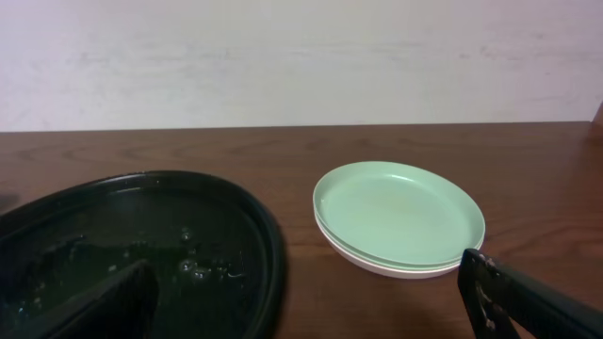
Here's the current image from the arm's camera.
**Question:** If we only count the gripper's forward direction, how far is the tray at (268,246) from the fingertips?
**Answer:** That'd be 0.185 metres.

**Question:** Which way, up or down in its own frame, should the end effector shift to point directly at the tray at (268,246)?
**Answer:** Shift down.

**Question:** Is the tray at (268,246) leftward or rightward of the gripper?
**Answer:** Left, judging by the image.

